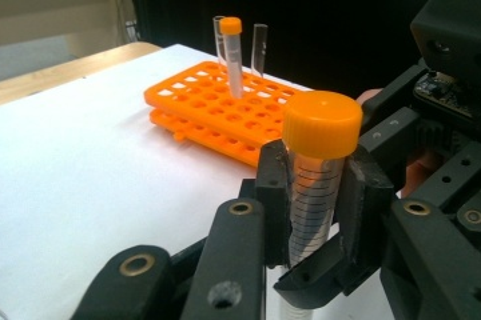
The orange cap seen at (x=322, y=112) has a width of 0.02 meters.
